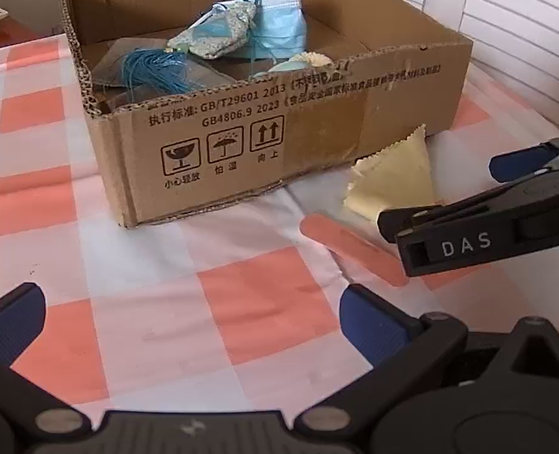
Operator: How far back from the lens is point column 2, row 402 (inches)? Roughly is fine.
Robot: 2 inches
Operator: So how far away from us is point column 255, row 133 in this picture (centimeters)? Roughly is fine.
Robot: 23 centimeters
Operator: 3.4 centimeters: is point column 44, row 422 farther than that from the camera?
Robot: yes
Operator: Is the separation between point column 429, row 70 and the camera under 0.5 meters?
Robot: yes
